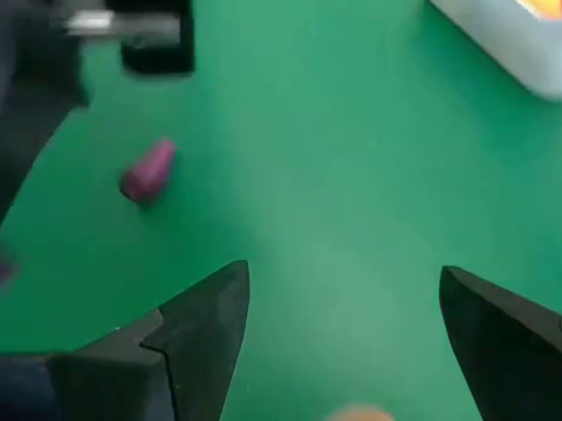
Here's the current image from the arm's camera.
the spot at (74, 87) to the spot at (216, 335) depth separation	0.094m
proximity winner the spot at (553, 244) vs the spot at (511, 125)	The spot at (553, 244)
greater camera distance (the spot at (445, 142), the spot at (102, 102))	The spot at (102, 102)
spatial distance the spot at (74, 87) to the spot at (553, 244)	0.289m
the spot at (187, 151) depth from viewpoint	0.303m
